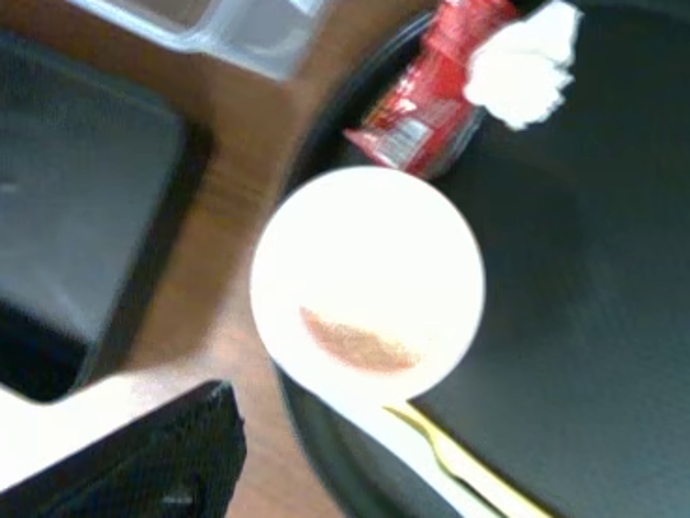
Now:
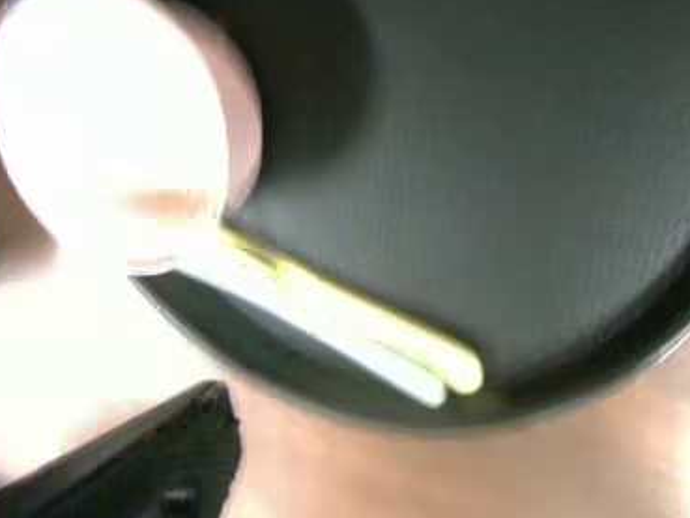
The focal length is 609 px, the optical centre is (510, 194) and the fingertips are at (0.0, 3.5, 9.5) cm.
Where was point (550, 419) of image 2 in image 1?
out of view
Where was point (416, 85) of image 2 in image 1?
[614, 305]
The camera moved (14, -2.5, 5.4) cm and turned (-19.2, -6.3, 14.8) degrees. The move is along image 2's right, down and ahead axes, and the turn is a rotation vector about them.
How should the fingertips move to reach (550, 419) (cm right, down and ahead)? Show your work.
Match in image 1: out of view, so can't triangulate
Depth by eye ≈ 30.1 cm
Right of the camera = (x - centre x) × depth / focal length = (550 - 510) × 30.1 / 609 = 2.0 cm
Down from the camera = (y - centre y) × depth / focal length = (419 - 194) × 30.1 / 609 = 11.1 cm
Offset = (right, down, depth) - fingertips = (2.0, 11.1, 30.1) - (0.0, 3.5, 9.5) = (2.0, 7.6, 20.6) cm
Between the fingers? no
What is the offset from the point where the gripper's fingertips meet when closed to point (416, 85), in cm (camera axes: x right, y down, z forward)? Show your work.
Match in image 1: (614, 305)
Lens distortion: small
Corrected for the turn = (614, 305) rotated by (19.2, 6.3, -14.8) degrees = (684, 61)
Disparity in x = 684 - 416 = 268 px
Pixels from centre = 684 - 510 = 174 px
Depth = (focal length × move right - pixels from centre × move ahead) / disparity = (609 × 14 - 174 × 5.4) / 268 = (8526 - 939.6) / 268 = 7586.4 / 268 = 28.3 cm
Right of the camera = (x - centre x) × depth / focal length = (416 - 510) × 28.3 / 609 = -4.4 cm
Down from the camera = (y - centre y) × depth / focal length = (85 - 194) × 28.3 / 609 = -5.1 cm
Offset = (right, down, depth) - fingertips = (-4.4, -5.1, 28.3) - (0.0, 3.5, 9.5) = (-4.4, -8.6, 18.8) cm
Between the fingers? no
